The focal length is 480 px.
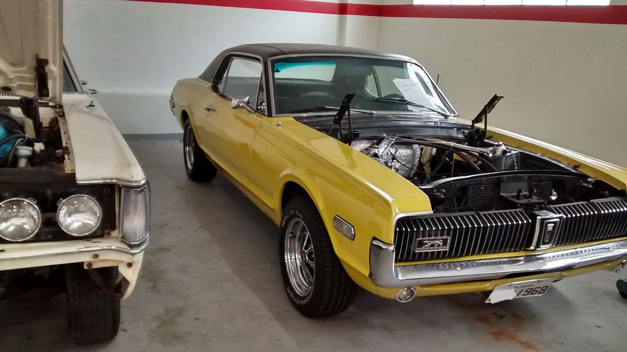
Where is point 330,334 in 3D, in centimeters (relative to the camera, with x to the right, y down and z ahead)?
(9, 84, 255)

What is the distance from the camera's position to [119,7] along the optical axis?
6164 millimetres

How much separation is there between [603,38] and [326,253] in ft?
12.6

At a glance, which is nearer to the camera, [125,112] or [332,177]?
[332,177]

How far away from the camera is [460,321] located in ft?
9.08

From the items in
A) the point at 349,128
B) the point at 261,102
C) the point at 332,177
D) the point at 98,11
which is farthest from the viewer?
the point at 98,11

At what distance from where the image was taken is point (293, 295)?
2.72 m

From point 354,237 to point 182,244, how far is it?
5.74ft

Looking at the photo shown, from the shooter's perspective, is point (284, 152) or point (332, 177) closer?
point (332, 177)

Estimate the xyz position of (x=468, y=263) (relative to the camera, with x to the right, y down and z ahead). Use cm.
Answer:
(72, 41, 224)

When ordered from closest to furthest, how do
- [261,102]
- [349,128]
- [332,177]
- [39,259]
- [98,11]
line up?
[39,259], [332,177], [349,128], [261,102], [98,11]

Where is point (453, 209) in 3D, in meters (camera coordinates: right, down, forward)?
(0.70, 0.17, 2.39)

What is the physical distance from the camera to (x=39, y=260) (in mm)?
1667

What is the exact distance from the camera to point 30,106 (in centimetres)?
245

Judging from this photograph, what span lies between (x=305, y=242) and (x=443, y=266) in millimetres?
826

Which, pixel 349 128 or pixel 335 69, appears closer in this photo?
pixel 349 128

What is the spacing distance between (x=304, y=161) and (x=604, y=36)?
11.9ft

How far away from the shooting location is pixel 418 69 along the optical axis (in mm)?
3855

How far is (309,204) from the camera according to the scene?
2.56 metres

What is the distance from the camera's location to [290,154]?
2.74 metres

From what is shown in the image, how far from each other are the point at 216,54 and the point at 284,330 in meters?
5.15

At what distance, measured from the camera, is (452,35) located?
615cm

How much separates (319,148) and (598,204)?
5.01 feet
